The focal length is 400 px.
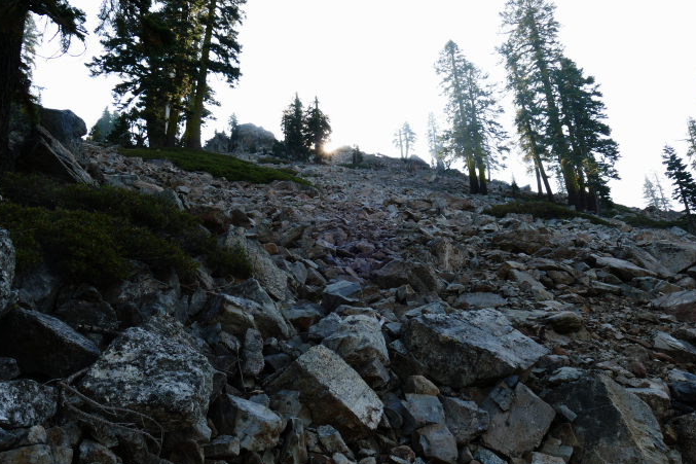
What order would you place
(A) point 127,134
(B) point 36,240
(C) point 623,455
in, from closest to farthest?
1. (C) point 623,455
2. (B) point 36,240
3. (A) point 127,134

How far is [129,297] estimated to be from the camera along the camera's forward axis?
4749mm

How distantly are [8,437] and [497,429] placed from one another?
4092 mm

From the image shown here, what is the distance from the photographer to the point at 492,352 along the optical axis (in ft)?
15.7

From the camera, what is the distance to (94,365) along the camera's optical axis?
323 cm

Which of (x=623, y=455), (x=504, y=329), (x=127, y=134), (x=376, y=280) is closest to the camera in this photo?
(x=623, y=455)

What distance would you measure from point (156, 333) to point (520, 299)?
20.2 ft

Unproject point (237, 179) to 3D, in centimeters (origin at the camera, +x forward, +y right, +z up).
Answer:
(1864, -508, 243)

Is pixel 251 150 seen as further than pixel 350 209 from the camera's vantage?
Yes

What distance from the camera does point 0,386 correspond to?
269cm

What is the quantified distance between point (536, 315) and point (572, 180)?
79.7ft

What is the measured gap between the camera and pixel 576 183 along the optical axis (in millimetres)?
26808

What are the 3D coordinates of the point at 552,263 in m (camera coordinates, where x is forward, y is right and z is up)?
(8.80, 4.66, -0.73)

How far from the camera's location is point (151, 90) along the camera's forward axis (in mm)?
24381

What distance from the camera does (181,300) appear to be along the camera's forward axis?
5260 millimetres

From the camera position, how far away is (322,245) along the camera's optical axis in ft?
32.1

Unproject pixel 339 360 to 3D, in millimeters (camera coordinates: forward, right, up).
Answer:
(4409, -83, -1432)

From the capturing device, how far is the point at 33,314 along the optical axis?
11.2ft

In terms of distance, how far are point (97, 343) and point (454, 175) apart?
4549 cm

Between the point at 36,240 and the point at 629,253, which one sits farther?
the point at 629,253

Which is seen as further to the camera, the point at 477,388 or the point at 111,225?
the point at 111,225

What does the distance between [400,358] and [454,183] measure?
34.2 meters

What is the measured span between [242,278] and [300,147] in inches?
1773
